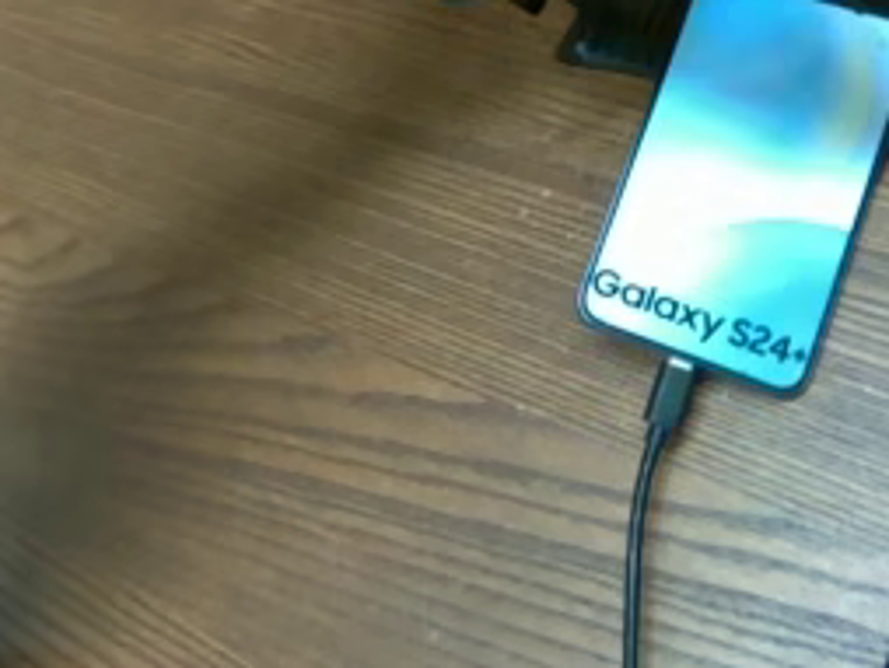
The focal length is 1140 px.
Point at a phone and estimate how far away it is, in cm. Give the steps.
Location: (729, 239)
Edges: (639, 140), (861, 214)
Apparent size = sqrt((861 - 639)^2 + (214 - 140)^2) = 234 px
Physical size ≈ 7.2 cm
Distance from the camera = focal length * physical size / apparent size = 1140 * 7.2 / 234 = 35.1 cm
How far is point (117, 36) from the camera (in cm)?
55.0
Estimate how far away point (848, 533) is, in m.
0.340
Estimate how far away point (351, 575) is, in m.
0.407
